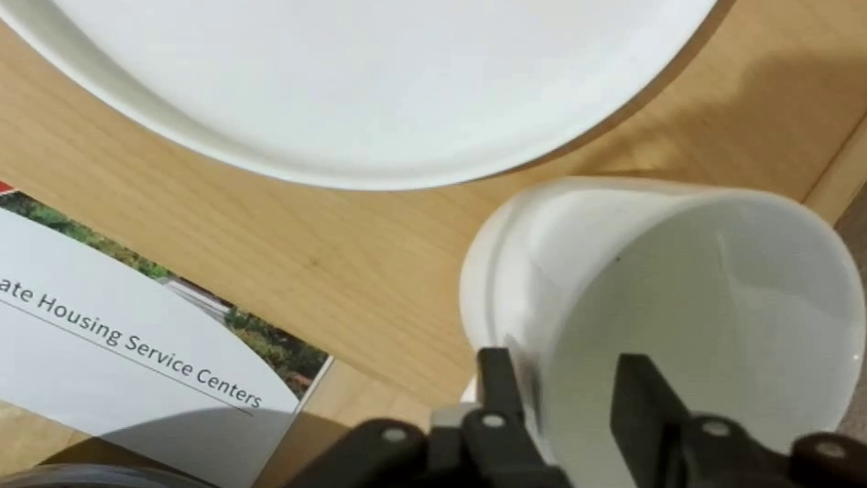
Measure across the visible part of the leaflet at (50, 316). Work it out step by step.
Physical span ~ 6.8 cm
Edges: (1, 399), (91, 248)
Apparent span = sqrt((91 - 1)**2 + (399 - 248)**2) = 176 px
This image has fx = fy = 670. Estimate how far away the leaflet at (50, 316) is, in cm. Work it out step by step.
Distance = focal length * physical span / apparent span = 670 * 6.8 / 176 = 25.9 cm
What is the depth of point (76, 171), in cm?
20.9
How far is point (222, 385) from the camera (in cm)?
27.5
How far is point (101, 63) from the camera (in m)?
0.192
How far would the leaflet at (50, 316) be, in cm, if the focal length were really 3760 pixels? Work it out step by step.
Distance = focal length * physical span / apparent span = 3760 * 6.8 / 176 = 145.3 cm
